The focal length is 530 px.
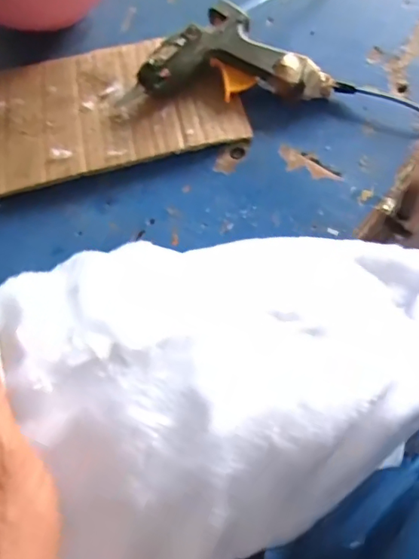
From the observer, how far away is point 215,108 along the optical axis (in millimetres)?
418

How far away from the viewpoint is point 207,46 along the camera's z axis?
417mm

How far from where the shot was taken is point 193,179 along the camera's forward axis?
1.310 ft

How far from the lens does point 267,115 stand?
0.411 meters

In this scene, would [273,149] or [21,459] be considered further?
[273,149]

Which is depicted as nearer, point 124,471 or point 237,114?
point 124,471

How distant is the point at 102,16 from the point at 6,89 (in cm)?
12.4

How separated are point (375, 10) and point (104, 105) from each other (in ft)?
0.859

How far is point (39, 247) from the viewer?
0.395 meters

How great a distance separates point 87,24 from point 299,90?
230 millimetres

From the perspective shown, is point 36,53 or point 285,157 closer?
point 285,157

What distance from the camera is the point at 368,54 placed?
43.3cm

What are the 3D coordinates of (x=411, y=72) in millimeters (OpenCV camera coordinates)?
(170, -175, 418)

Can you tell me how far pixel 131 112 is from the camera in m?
0.425

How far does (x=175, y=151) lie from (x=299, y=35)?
0.171 m

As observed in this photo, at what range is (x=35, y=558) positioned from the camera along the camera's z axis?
0.492 ft

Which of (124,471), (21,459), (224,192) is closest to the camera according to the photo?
(21,459)

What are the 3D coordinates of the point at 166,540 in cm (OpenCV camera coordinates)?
(-1.4, 8.7, 19.0)

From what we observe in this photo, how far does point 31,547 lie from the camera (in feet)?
0.494

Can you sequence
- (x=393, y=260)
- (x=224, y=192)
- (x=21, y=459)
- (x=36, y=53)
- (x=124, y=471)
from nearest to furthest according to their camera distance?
1. (x=21, y=459)
2. (x=124, y=471)
3. (x=393, y=260)
4. (x=224, y=192)
5. (x=36, y=53)

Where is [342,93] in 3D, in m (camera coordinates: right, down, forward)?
(0.108, -0.151, 0.407)

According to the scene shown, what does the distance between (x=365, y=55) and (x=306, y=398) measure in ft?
1.122

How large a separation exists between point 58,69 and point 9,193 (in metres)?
0.135
